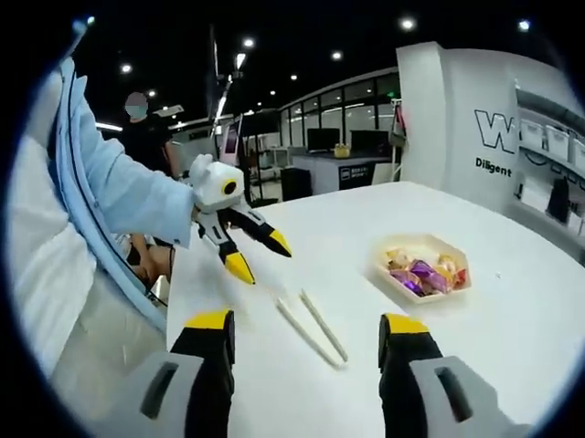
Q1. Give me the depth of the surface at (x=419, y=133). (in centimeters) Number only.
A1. 196.1

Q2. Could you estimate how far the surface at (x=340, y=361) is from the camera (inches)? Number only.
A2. 7.6

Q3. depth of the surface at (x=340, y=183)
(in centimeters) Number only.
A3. 227.4

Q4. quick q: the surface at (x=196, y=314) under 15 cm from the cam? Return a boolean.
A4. False

